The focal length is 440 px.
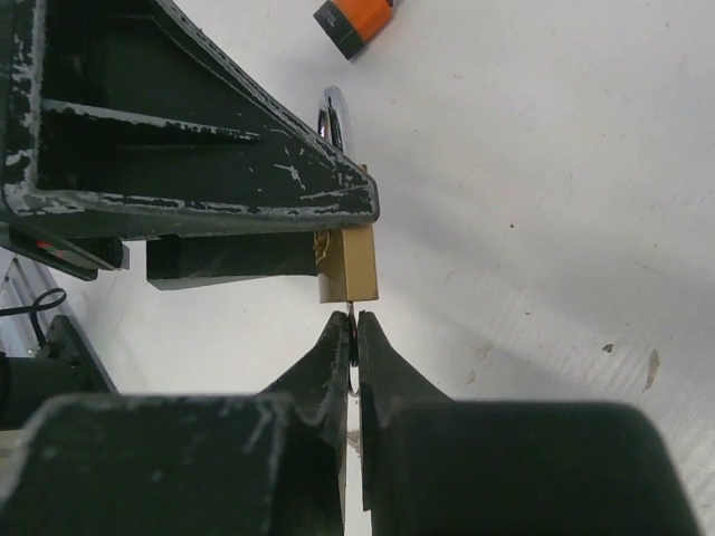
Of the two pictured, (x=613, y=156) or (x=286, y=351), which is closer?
(x=613, y=156)

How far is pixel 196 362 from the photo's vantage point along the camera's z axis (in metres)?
0.324

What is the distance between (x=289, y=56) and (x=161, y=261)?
0.813 ft

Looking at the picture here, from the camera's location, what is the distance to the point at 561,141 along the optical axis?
0.206m

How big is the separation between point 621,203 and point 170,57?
18.0 centimetres

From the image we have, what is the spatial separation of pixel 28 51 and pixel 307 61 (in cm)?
26.2

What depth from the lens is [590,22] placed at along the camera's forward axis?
211 mm

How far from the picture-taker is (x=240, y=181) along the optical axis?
0.112 metres

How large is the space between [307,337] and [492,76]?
18.3 cm

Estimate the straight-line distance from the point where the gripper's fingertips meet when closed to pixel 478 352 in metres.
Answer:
0.084

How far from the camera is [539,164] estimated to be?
0.689ft

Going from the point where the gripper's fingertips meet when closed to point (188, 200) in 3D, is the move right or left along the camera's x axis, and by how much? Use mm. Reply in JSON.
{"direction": "left", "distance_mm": 39}

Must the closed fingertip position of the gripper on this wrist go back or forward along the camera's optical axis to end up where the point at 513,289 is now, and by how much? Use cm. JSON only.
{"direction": "forward", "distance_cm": 5.4}

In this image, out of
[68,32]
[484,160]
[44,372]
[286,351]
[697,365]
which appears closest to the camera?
[68,32]

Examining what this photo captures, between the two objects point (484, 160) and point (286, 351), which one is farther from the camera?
point (286, 351)

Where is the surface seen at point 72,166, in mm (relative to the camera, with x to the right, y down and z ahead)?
(-66, -24, 100)

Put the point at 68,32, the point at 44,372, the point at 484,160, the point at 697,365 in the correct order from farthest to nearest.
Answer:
the point at 44,372
the point at 484,160
the point at 697,365
the point at 68,32

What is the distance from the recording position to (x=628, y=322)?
0.175 m

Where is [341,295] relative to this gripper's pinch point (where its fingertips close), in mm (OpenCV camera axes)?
(-4, -10, -21)

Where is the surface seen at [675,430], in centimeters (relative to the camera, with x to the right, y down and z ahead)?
(11.7, 5.9, 15.9)

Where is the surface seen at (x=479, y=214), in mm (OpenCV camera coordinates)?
(61, -29, 221)

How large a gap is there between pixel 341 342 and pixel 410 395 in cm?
3.7

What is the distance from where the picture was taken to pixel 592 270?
18.6 cm

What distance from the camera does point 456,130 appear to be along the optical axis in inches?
9.47

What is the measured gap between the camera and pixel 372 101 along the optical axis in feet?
0.922

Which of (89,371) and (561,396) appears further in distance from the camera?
(89,371)
